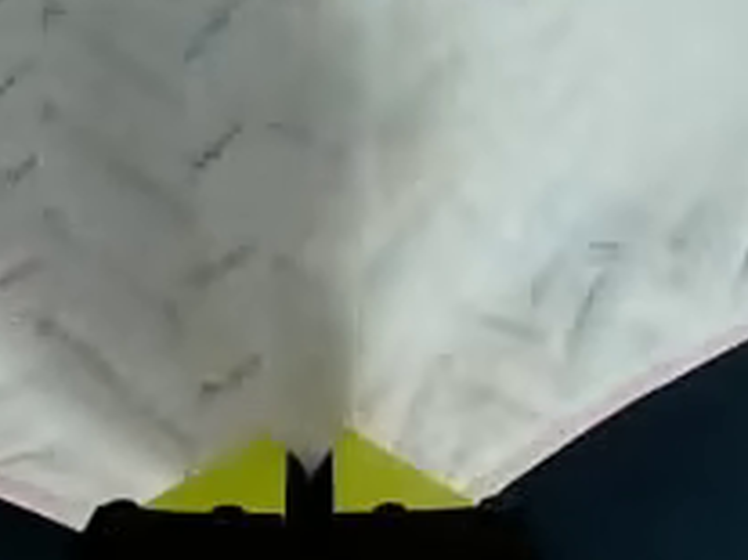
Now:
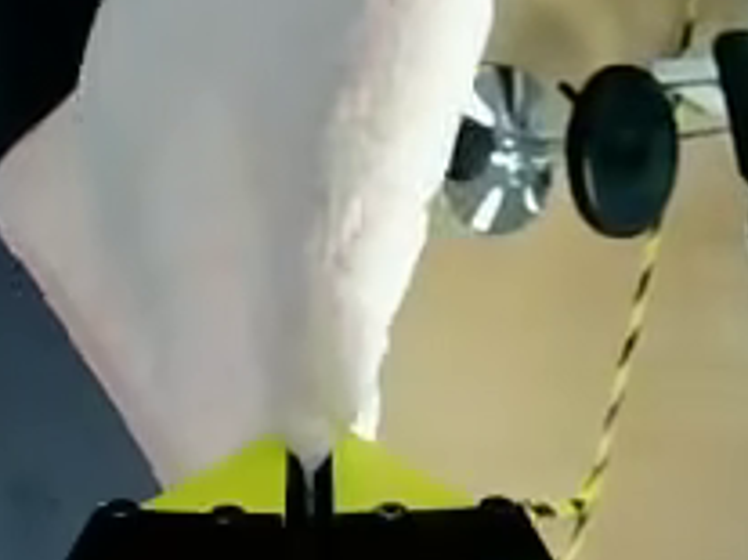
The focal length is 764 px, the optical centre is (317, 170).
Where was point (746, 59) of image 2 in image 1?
out of view
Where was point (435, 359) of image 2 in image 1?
out of view
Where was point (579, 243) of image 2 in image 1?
out of view
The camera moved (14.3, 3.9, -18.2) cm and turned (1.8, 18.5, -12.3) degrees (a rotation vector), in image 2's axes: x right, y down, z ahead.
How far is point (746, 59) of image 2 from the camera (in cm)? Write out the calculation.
In image 1: out of view, so can't triangulate
Depth by eye: about 116.6 cm
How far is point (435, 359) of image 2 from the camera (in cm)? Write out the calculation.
In image 1: out of view, so can't triangulate
Depth by eye: about 150.9 cm
